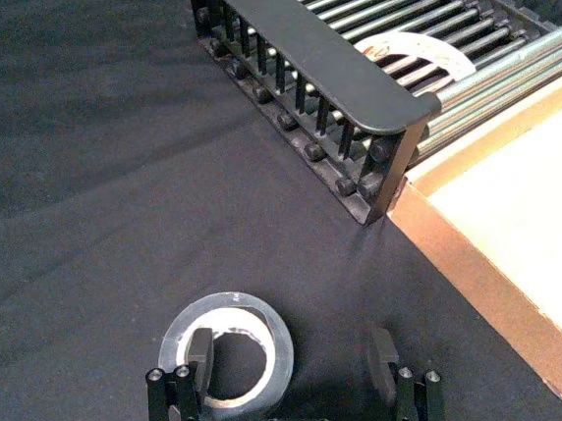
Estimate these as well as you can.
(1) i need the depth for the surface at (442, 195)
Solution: About 24.1 centimeters.
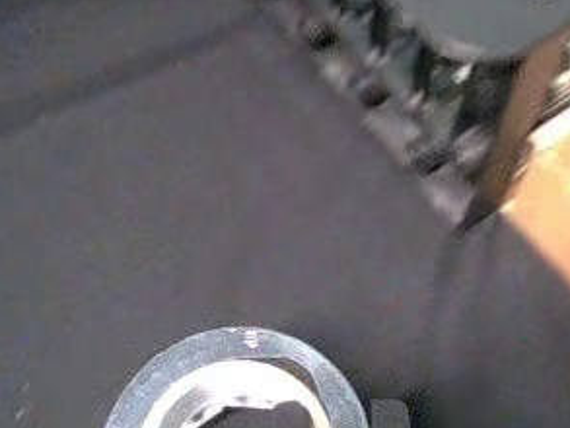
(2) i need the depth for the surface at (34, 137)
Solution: About 26.1 centimeters.
